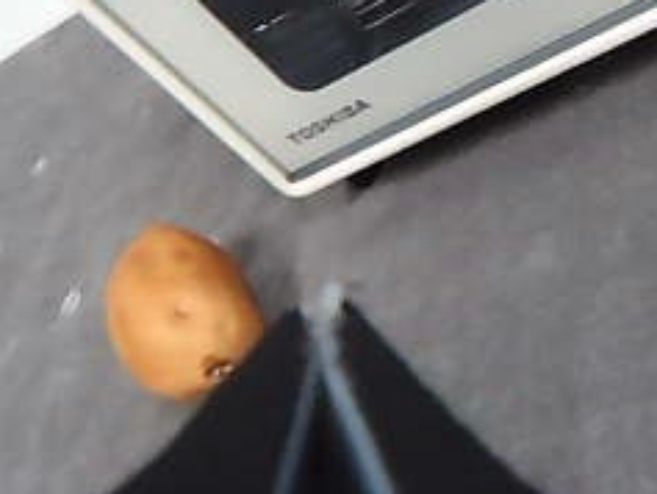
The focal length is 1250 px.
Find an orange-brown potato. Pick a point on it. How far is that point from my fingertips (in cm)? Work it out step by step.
Where the fingertips would meet: pixel (328, 334), depth ≈ 13.4 cm
Orange-brown potato: pixel (184, 309), depth ≈ 51.0 cm
Forward = object depth - fingertip depth = 51.0 - 13.4 = 37.6 cm
Right of the fingertips ≈ -5.9 cm
Down from the fingertips ≈ 6.2 cm
Distance = √(forward² + right² + down²) = √(37.6² + (-5.9)² + 6.2²) = 38.6 cm
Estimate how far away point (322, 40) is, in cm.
48.8
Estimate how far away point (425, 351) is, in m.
0.47
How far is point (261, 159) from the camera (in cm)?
53.5
